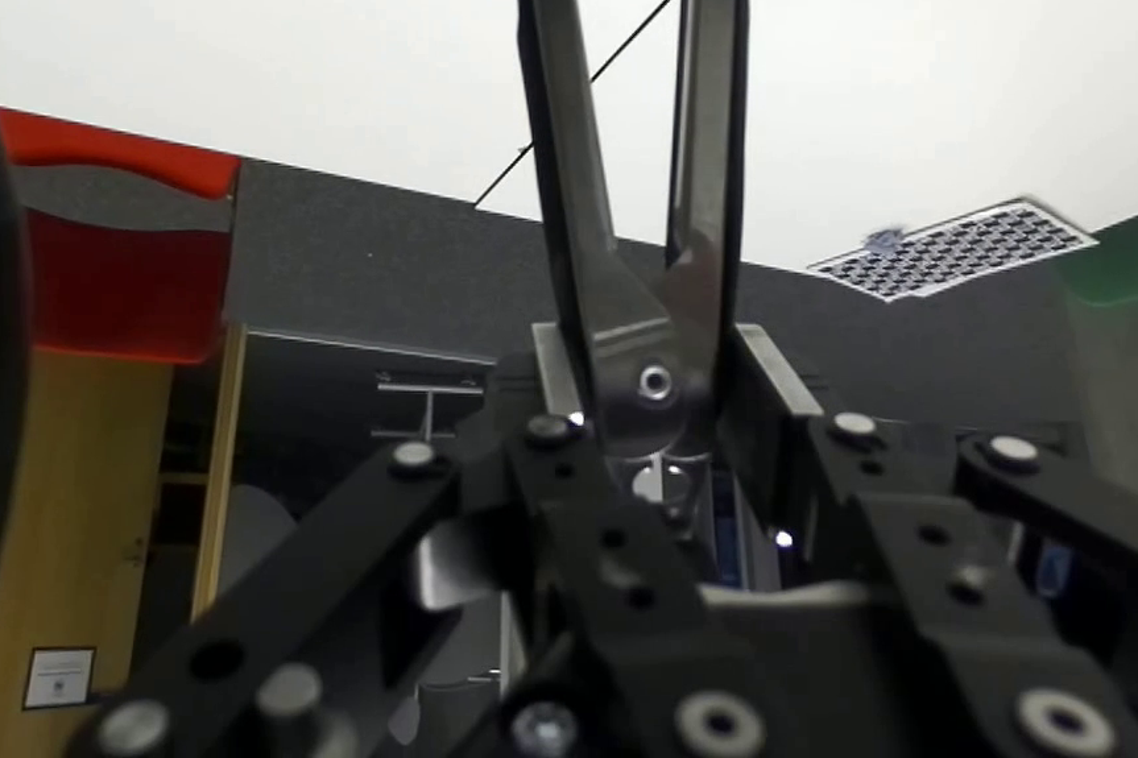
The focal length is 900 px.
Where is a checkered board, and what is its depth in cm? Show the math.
Location: (952, 251)
Endpoints: (847, 285), (1061, 220)
Size in pixels = √((1061 - 847)² + (285 - 220)²) = 224 px
Physical size ≈ 28.8 cm
Depth = focal length · physical size / size in pixels = 900 · 28.8 / 224 = 115.7 cm
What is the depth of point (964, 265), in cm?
125.7
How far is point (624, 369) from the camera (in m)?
0.155
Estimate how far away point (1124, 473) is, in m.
1.763
